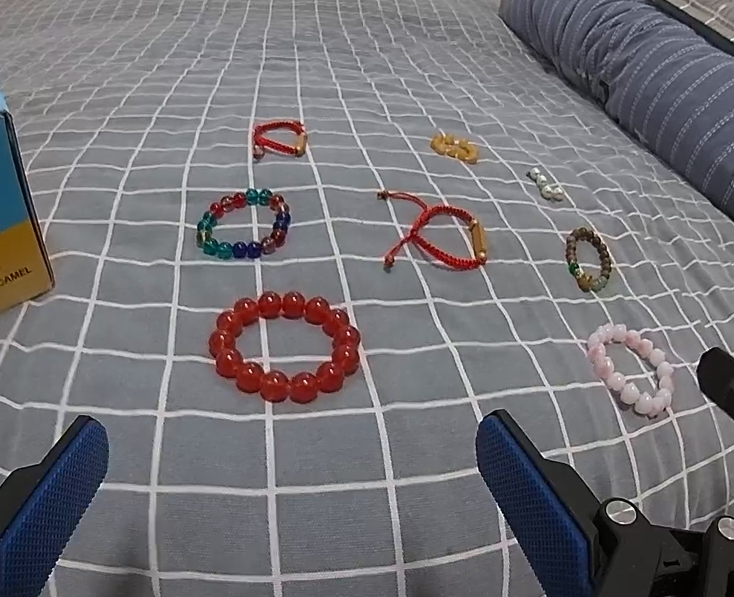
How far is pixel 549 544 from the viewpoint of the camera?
75 millimetres

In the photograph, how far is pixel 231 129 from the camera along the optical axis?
0.39 metres

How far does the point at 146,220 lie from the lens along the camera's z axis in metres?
0.28

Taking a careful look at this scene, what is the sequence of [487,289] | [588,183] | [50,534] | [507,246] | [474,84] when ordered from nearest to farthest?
[50,534] → [487,289] → [507,246] → [588,183] → [474,84]

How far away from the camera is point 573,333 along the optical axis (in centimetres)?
28.4

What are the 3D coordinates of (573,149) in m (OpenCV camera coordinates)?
(0.271, -0.186, 0.523)

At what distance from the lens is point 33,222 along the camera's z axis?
0.20 metres

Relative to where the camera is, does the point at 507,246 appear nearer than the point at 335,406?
No

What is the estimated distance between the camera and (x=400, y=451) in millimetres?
195

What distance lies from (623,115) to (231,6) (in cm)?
82.0

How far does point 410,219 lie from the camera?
330 mm

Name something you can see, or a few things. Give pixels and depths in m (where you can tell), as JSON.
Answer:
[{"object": "red bead bracelet", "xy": [283, 345]}, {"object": "multicoloured glass bracelet", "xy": [243, 232]}, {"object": "rolled blue quilt", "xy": [687, 90]}, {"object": "grey checked bed", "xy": [368, 30], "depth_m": 0.820}]

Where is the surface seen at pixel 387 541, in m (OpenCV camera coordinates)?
(0.011, 0.098, 0.167)

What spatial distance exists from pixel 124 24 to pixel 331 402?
36.17 inches

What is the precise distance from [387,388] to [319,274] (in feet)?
0.29

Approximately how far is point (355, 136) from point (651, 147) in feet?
1.75

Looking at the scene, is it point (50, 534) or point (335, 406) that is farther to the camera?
point (335, 406)

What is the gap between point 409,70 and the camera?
0.66 metres
